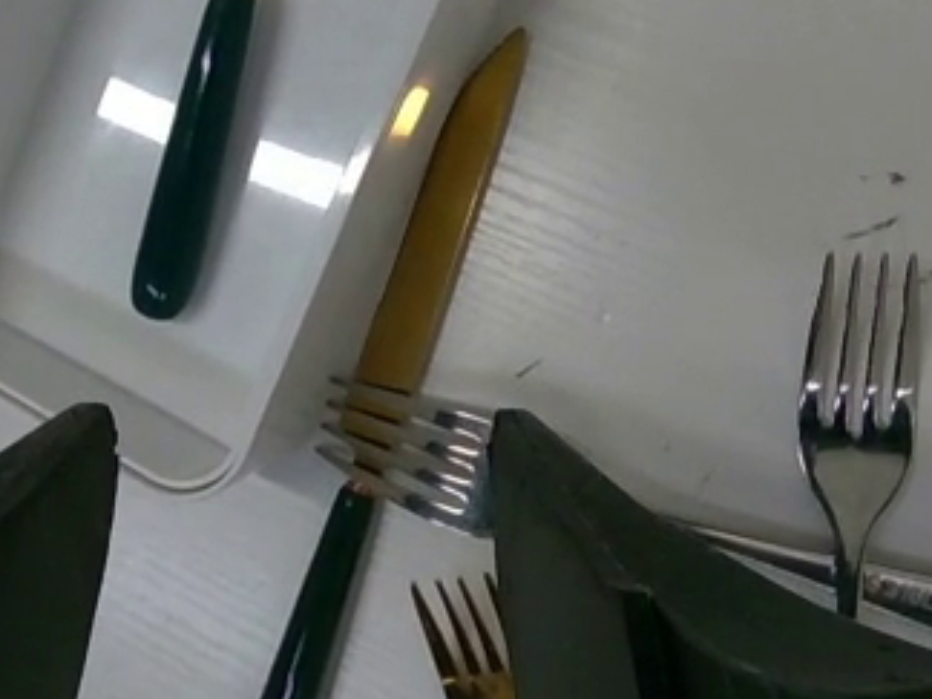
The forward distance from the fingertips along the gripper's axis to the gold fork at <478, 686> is 1.9 cm.
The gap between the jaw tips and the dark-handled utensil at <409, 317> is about 12.4 cm.
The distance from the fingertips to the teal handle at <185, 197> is 13.5 cm.
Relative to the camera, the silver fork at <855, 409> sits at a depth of 24.0 cm.
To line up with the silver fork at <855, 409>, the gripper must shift right.
